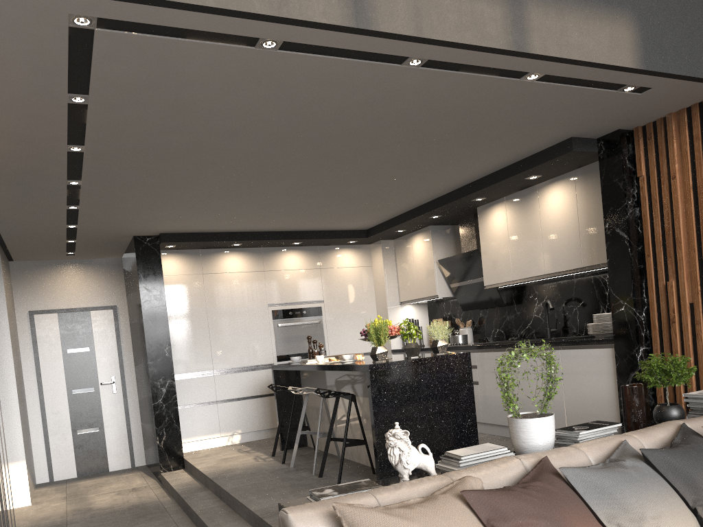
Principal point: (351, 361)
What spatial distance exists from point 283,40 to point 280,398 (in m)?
4.19

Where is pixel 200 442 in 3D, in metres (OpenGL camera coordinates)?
(-1.75, -0.93, -6.93)

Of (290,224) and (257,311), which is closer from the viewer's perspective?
(290,224)

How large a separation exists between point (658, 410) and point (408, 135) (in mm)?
2290

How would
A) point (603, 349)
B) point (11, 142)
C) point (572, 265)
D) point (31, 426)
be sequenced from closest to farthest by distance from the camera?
point (11, 142) < point (603, 349) < point (572, 265) < point (31, 426)

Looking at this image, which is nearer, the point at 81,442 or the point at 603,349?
the point at 603,349

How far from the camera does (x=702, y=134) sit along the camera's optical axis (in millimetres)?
3902

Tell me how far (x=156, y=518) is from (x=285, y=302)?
3.18 meters

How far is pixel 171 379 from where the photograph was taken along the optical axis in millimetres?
6453

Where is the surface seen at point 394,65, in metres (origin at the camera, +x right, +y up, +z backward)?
(0.21, 1.43, -2.91)

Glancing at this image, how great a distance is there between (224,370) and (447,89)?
4571mm

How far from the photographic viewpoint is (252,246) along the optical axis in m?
7.08

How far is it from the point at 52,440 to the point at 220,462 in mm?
2558

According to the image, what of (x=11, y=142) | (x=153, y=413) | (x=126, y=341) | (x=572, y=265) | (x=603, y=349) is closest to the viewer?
(x=11, y=142)

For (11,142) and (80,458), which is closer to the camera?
(11,142)

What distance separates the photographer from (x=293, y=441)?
6.39m

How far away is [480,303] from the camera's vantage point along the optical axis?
6.65m

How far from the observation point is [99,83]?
2.78m

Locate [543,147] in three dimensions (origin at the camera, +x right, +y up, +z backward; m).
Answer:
(1.45, 1.62, -4.56)

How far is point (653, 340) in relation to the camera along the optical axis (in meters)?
4.36

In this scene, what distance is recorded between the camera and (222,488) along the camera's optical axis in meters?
4.92

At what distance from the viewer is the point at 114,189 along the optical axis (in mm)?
4535

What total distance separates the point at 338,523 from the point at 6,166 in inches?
130
